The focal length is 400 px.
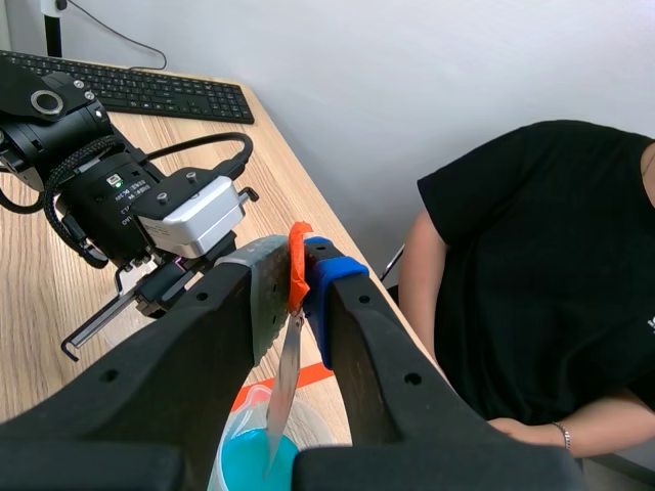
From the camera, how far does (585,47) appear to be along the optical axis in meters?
0.717

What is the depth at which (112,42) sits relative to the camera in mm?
861

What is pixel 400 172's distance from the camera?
937 millimetres

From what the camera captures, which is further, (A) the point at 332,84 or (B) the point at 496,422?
(A) the point at 332,84

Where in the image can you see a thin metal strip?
(284, 381)

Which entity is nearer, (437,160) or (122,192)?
(122,192)

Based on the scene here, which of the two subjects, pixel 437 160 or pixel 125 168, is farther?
pixel 437 160

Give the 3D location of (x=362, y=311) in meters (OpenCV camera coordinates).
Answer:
(0.006, 0.014, 0.085)

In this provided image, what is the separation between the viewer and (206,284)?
93 millimetres

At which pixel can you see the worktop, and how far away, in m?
(36,296), 0.395 m

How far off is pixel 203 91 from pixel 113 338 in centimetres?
52.8

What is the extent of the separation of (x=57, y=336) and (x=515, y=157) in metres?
0.663

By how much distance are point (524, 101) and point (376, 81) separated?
299 millimetres

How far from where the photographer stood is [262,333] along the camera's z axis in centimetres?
11.3

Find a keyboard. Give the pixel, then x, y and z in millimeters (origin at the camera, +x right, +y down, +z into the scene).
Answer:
(133, 94), at (-337, -251, 668)

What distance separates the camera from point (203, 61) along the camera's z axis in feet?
2.801

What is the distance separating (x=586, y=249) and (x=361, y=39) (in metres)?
0.550

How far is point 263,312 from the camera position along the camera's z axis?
112mm

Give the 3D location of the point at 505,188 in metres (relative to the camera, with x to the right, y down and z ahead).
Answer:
(0.282, -0.090, 0.658)

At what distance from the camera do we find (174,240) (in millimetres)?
206
